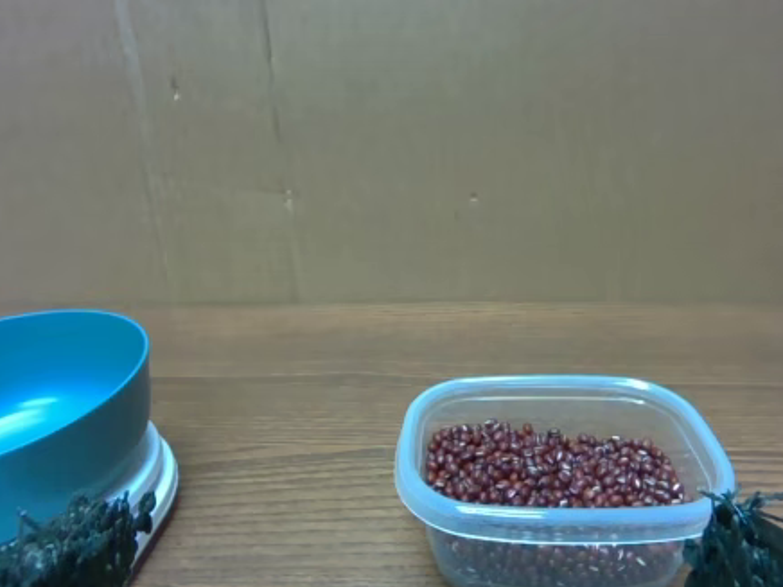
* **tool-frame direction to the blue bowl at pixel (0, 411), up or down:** down
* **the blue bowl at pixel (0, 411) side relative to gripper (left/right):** left
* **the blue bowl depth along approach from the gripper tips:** 24.1cm
